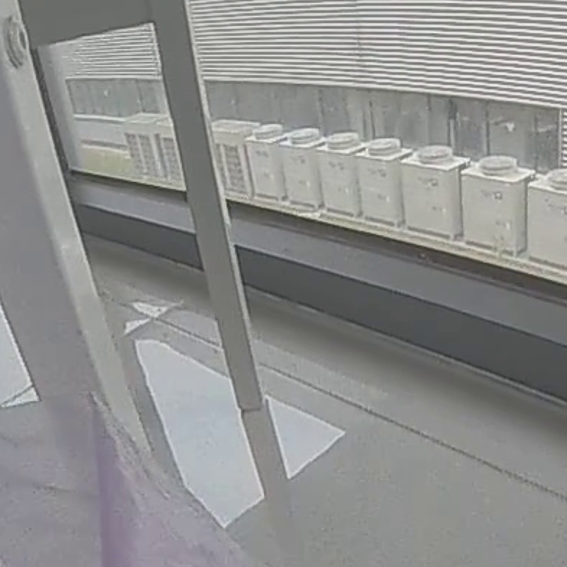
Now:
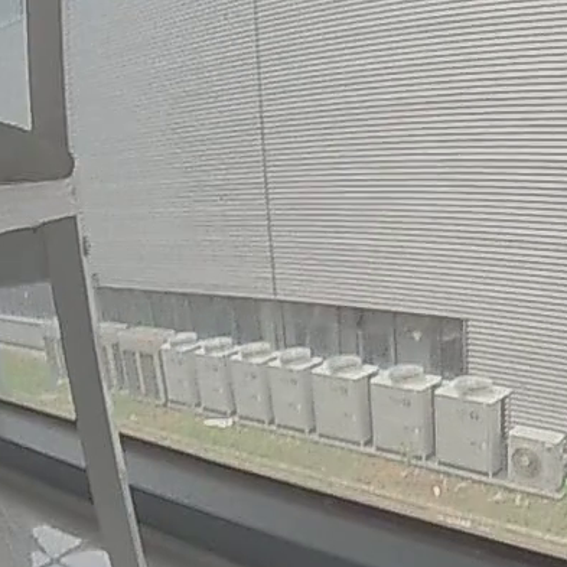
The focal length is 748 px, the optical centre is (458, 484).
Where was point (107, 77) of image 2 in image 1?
out of view
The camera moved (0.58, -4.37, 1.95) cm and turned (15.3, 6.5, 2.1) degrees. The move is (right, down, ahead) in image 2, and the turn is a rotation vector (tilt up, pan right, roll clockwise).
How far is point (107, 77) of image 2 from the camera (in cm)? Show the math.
In image 1: out of view, so can't triangulate
Depth ≈ 73.3 cm
